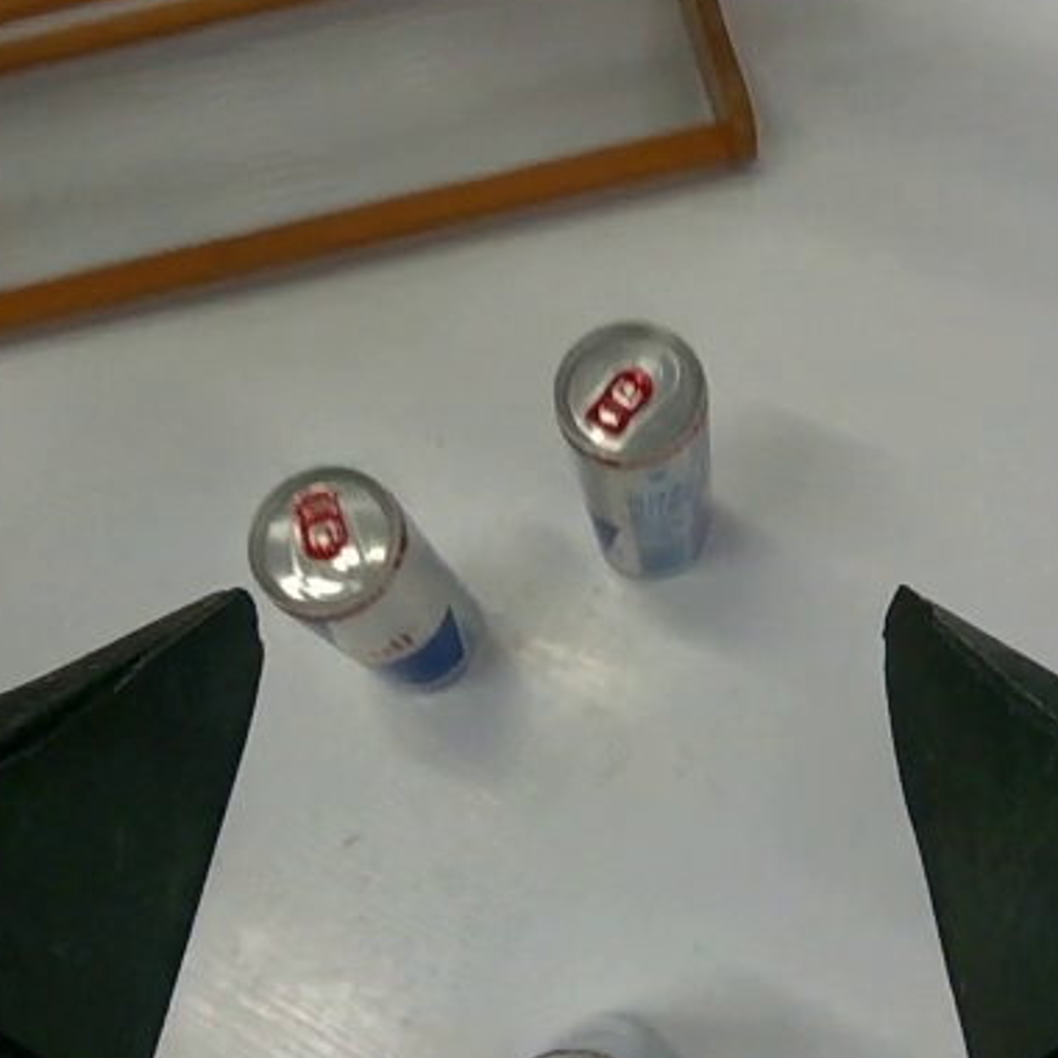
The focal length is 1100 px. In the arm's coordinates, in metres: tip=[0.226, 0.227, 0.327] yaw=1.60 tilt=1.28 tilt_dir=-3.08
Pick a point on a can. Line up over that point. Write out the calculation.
Can: at (627, 380)
Where the gripper would land: (690, 838)
Offset right in the image: about -0.011 m
Offset up in the image: about 0.135 m
Image right, in the arm's axes = (cos(yaw), sin(yaw)) = (cos(1.60), sin(1.60)) = (-0.029, 1.000)
Image up, in the arm's axes = (-sin(yaw), cos(yaw)) = (-1.000, -0.029)
Move = offset right * image right + offset up * image up = -0.011 * (-0.029, 1.000) + 0.135 * (-1.000, -0.029) = (-0.135, -0.015) m
Goal = tip + move = (0.226, 0.227) + (-0.135, -0.015) = (0.091, 0.212) m
Distance to move = sqrt((-0.135)^2 + (-0.015)^2) = 0.136 m
Lined up already (within 0.02 m)? 0.136 >= 0.02, so no
